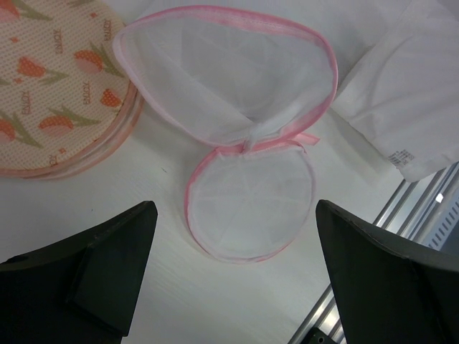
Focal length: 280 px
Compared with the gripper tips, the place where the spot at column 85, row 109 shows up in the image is higher.
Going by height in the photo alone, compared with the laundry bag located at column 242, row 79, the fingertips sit lower.
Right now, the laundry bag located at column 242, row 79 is 23.5 centimeters from the gripper tips.
